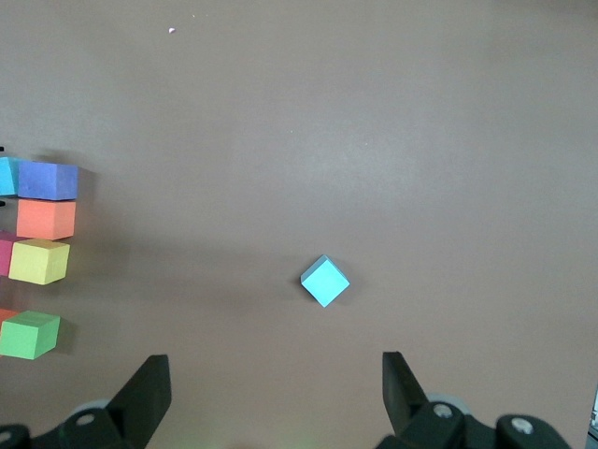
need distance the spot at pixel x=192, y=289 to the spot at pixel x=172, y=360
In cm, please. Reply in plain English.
Somewhere around 14.4 cm.
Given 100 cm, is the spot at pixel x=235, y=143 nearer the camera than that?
Yep
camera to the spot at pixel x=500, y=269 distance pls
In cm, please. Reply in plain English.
Somewhere near 68.2 cm.
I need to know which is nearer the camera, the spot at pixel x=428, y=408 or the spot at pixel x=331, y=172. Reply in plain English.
The spot at pixel x=428, y=408 is in front.
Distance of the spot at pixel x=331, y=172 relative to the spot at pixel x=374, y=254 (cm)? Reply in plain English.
About 17.2 cm.
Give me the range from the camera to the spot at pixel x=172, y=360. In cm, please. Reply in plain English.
Estimated at 68.2 cm.
